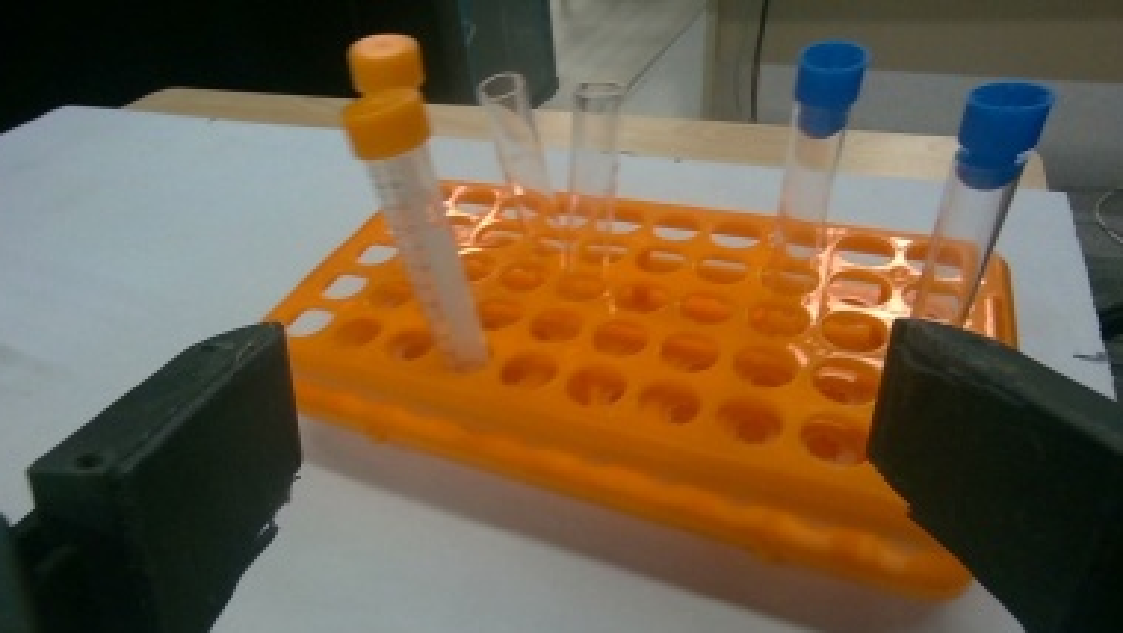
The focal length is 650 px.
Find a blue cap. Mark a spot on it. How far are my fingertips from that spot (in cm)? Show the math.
Where the fingertips would meet: pixel (588, 392), depth ≈ 11.2 cm
Blue cap: pixel (831, 60), depth ≈ 16.1 cm
Forward = object depth - fingertip depth = 16.1 - 11.2 = 4.9 cm
Right of the fingertips ≈ 6.5 cm
Down from the fingertips ≈ -8.1 cm
Total distance = √(forward² + right² + down²) = √(4.9² + 6.5² + (-8.1)²) = 11.5 cm
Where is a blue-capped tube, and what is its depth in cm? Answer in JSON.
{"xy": [1009, 105], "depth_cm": 13.9}
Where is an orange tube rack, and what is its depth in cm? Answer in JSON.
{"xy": [669, 394], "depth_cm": 18.9}
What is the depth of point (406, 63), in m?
0.19
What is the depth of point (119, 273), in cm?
37.4
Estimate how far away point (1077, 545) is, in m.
0.06
